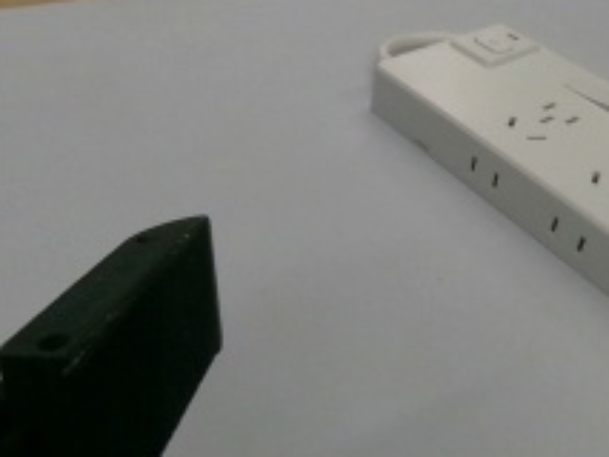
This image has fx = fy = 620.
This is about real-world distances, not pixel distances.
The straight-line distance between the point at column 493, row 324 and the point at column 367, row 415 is 5.4 centimetres.
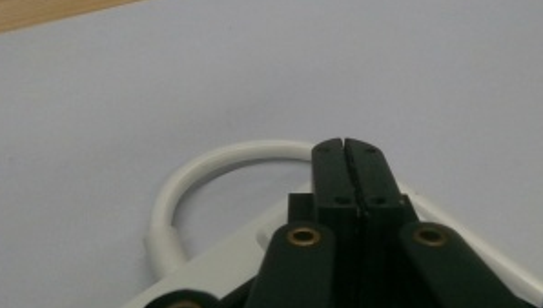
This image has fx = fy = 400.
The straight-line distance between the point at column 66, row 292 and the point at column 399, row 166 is 12.2 centimetres.
